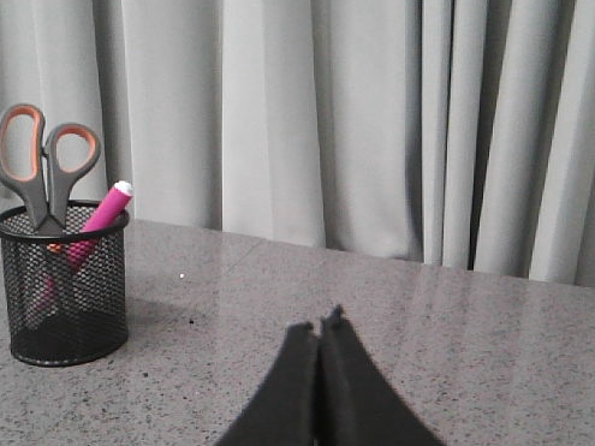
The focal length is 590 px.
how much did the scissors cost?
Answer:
i can't tell the price of the scissors from a photo.
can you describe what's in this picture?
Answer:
a black holder with scissors and a pink marker-like item stands on a speckled surface in front of pale curtains, with dark gripper tips poking in at the bottom.
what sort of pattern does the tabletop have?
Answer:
it's speckled all over with little dark and light flecks.
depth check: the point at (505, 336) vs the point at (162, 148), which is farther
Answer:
the point at (162, 148)
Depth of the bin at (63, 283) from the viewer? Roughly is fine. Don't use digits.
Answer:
forty-two centimetres
